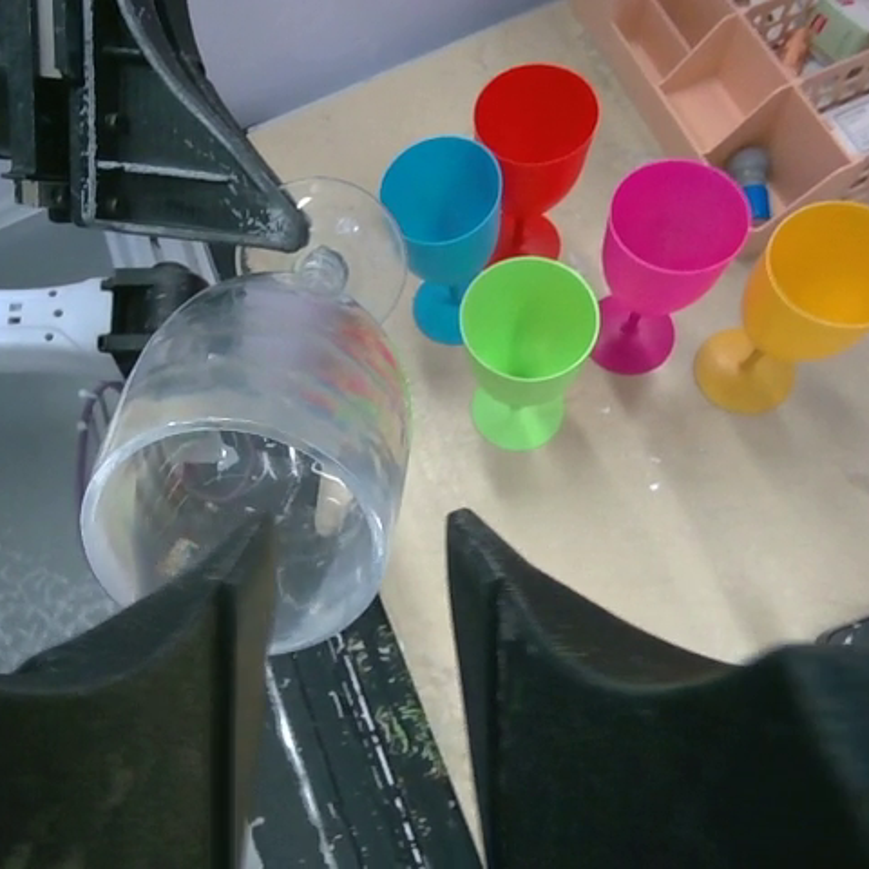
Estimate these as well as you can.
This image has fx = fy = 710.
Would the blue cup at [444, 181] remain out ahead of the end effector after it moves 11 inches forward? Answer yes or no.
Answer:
yes
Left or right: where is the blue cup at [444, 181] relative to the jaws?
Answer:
For the blue cup at [444, 181], it's right.
